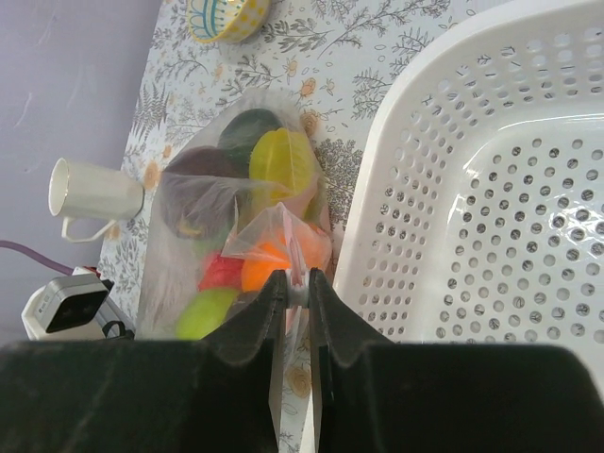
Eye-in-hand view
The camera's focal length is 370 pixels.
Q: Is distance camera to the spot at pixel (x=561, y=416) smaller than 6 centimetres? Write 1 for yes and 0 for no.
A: 1
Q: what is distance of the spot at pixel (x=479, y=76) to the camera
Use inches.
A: 8 inches
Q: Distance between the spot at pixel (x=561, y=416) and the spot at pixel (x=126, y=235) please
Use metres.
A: 0.66 metres
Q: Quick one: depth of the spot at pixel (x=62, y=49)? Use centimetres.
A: 58 centimetres
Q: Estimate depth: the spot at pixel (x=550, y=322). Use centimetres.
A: 22 centimetres
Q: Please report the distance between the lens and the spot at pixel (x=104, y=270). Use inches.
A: 26 inches
